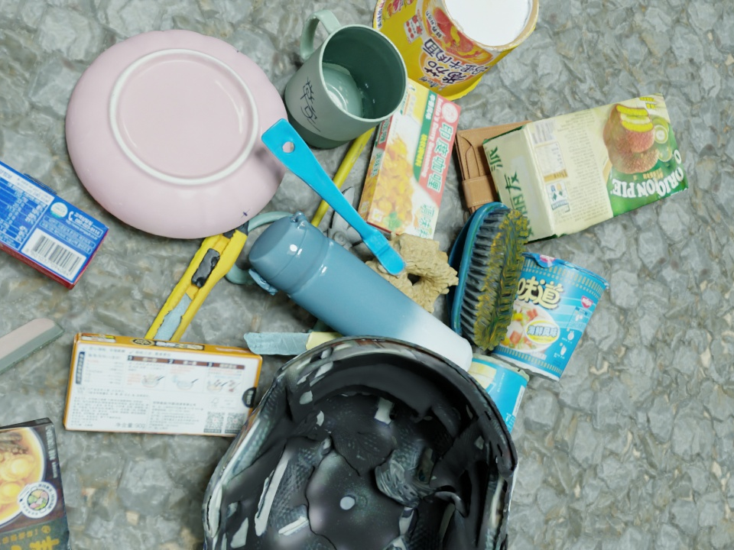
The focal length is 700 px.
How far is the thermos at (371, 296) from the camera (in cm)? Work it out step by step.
Edge pixels: (275, 221), (467, 369)
Actual size parallel to the image plane ≈ 21.2 cm
Apparent size = √((467 - 275)² + (369 - 221)²) = 242 px
Distance = focal length × actual size / apparent size = 700 × 21.2 / 242 = 61.3 cm
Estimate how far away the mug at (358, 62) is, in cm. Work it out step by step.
Edge pixels: (329, 10), (329, 149)
Actual size parallel to the image plane ≈ 12.5 cm
Apparent size = 149 - 10 = 139 px
Distance = focal length × actual size / apparent size = 700 × 12.5 / 139 = 62.9 cm
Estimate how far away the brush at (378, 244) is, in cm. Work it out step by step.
Edge pixels: (263, 139), (446, 292)
Actual size parallel to the image plane ≈ 21.0 cm
Apparent size = √((446 - 263)² + (292 - 139)²) = 239 px
Distance = focal length × actual size / apparent size = 700 × 21.0 / 239 = 61.5 cm
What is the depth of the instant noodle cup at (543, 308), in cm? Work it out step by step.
Edge pixels: (568, 262), (528, 371)
Actual size parallel to the image plane ≈ 11.8 cm
Apparent size = √((568 - 528)² + (371 - 262)²) = 116 px
Distance = focal length × actual size / apparent size = 700 × 11.8 / 116 = 71.2 cm
